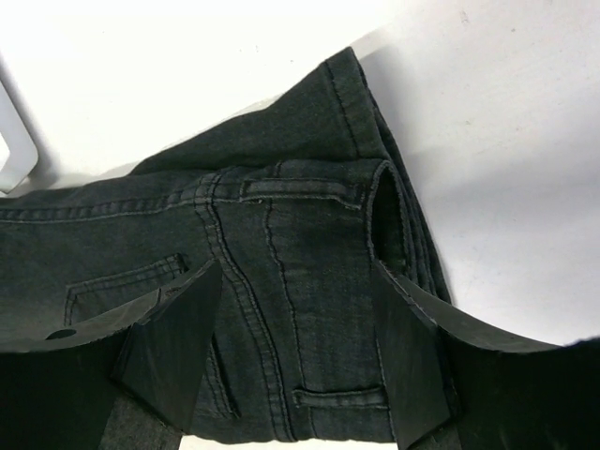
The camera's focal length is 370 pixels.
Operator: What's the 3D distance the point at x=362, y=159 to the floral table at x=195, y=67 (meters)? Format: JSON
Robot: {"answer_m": null}
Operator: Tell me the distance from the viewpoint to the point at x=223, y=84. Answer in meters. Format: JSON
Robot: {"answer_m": 0.227}
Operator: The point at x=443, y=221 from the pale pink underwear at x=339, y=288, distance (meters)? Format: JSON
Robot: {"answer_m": null}
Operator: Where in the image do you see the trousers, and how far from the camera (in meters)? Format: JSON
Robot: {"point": [300, 187], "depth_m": 0.177}
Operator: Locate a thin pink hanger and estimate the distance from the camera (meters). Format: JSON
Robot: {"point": null, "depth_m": null}
